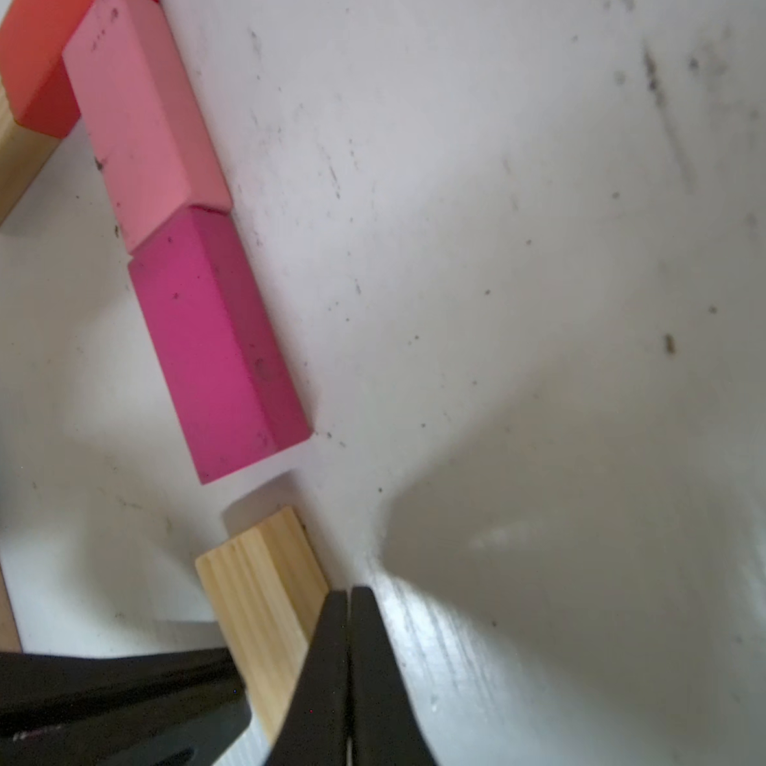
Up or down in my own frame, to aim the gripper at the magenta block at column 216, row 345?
up
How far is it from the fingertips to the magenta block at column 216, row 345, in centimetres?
6.5
